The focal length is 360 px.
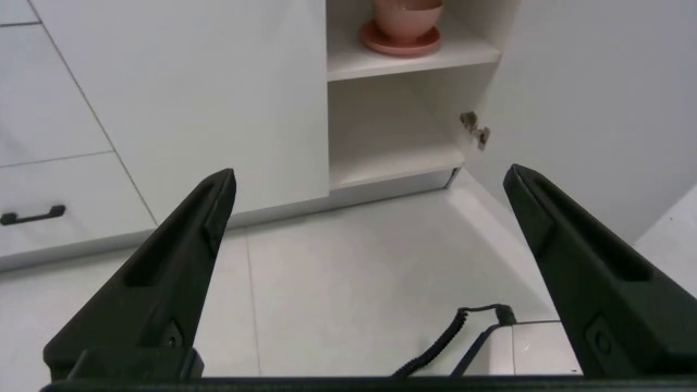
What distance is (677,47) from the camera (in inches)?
17.71

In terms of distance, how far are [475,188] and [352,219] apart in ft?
1.180

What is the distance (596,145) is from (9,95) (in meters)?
0.898

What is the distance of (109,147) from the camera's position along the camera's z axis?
1.957 ft

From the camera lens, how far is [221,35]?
20.76 inches

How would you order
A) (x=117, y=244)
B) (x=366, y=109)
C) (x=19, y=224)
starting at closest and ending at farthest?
(x=19, y=224)
(x=117, y=244)
(x=366, y=109)

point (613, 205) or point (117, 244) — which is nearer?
point (613, 205)

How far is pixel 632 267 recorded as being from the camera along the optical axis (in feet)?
0.272

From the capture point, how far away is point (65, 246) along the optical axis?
770 mm

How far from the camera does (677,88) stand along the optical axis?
462 mm

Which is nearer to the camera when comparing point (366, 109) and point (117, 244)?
point (117, 244)

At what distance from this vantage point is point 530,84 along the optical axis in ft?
2.170

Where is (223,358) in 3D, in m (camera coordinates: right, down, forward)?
(-0.238, 0.291, 0.674)

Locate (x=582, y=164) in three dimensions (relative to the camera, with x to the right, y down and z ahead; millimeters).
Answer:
(403, -70, 612)

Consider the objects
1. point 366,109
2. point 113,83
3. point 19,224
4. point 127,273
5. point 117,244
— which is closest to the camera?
point 127,273

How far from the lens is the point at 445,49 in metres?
0.716

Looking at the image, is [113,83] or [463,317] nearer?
[113,83]

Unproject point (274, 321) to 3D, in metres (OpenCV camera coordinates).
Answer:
(-0.151, 0.237, 0.725)

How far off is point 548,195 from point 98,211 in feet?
2.582

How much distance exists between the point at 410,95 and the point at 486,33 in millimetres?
346

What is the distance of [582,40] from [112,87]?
0.730m

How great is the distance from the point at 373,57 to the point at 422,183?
15.14 inches

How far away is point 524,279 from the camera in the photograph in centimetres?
81.2
